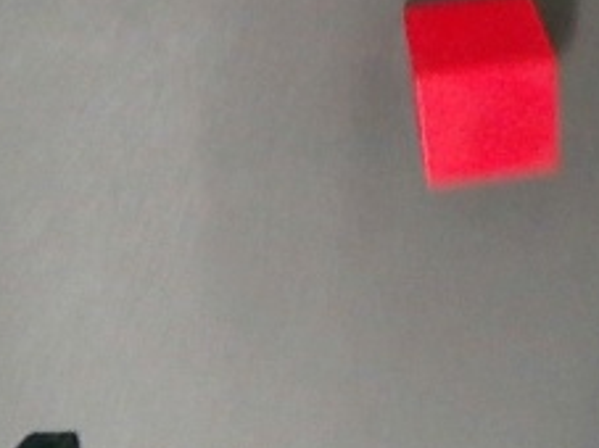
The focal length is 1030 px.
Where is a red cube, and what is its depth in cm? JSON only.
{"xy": [484, 64], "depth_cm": 24.6}
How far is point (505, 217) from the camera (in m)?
0.32
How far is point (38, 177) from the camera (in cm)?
29.2
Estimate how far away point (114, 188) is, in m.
0.30
